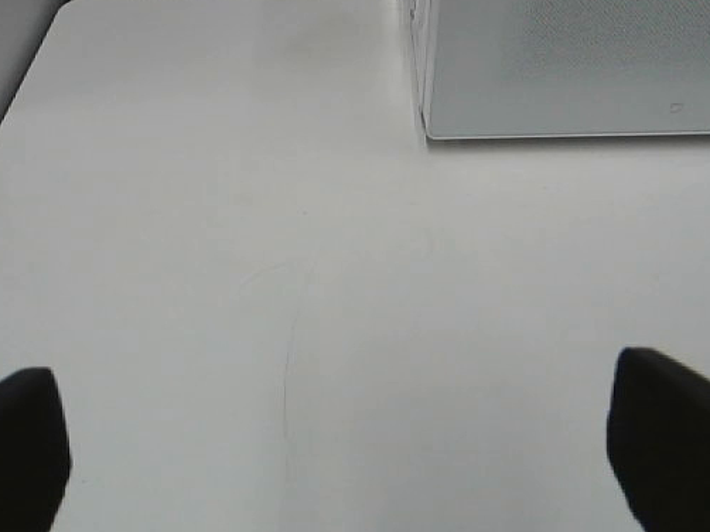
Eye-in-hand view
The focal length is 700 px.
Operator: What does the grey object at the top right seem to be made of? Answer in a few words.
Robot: Painted metal or hard plastic
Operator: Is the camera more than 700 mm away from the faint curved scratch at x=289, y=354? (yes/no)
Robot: No
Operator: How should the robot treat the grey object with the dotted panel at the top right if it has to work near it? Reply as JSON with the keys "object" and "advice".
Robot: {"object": "grey object with dotted panel", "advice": "Approach slowly and avoid knocking its edges or scraping the dotted panel."}
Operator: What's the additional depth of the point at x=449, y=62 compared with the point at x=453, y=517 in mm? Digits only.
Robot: 118
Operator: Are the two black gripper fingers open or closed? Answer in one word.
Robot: Open
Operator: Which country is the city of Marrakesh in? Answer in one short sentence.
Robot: Marrakesh is in Morocco.
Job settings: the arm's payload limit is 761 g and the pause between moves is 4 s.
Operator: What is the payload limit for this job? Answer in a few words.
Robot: 761 g
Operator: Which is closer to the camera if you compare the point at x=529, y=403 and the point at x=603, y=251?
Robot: point at x=529, y=403
